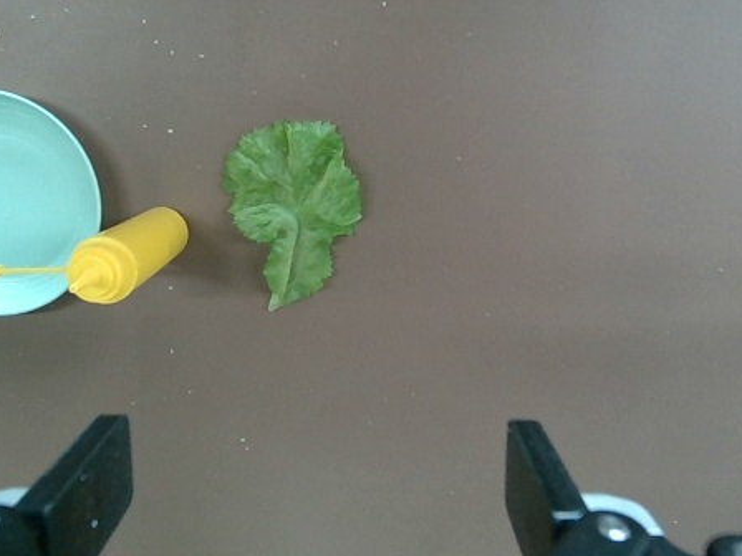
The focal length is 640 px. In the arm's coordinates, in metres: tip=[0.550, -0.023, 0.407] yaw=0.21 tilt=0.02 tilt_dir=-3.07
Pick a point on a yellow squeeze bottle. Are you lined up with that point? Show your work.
Yellow squeeze bottle: pixel (115, 260)
Going straight down, the gripper lands at: (361, 217)
Offset right in the image ≈ -0.162 m
Offset up in the image ≈ -0.008 m
Image right, in the arm's axes = (cos(yaw), sin(yaw)) = (cos(0.21), sin(0.21)) = (0.978, 0.208)
Image up, in the arm's axes = (-sin(yaw), cos(yaw)) = (-0.208, 0.978)
Move = offset right * image right + offset up * image up = -0.162 * (0.978, 0.208) + (-0.008) * (-0.208, 0.978) = (-0.157, -0.042) m
Target = tip + move = (0.550, -0.023) + (-0.157, -0.042) = (0.393, -0.065) m
Length of the move = sqrt((-0.157)^2 + (-0.042)^2) = 0.163 m
Lined up (within 0.02 m)? 0.163 >= 0.02, so no
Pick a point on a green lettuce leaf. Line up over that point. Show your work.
Green lettuce leaf: pixel (290, 186)
Going straight down, the gripper lands at: (361, 217)
Offset right in the image ≈ -0.061 m
Offset up in the image ≈ 0.028 m
Image right, in the arm's axes = (cos(yaw), sin(yaw)) = (cos(0.21), sin(0.21)) = (0.978, 0.208)
Image up, in the arm's axes = (-sin(yaw), cos(yaw)) = (-0.208, 0.978)
Move = offset right * image right + offset up * image up = -0.061 * (0.978, 0.208) + 0.028 * (-0.208, 0.978) = (-0.065, 0.015) m
Target = tip + move = (0.550, -0.023) + (-0.065, 0.015) = (0.485, -0.008) m
Length of the move = sqrt((-0.065)^2 + 0.015^2) = 0.067 m
Lined up before the move (within 0.02 m)? 0.067 >= 0.02, so no
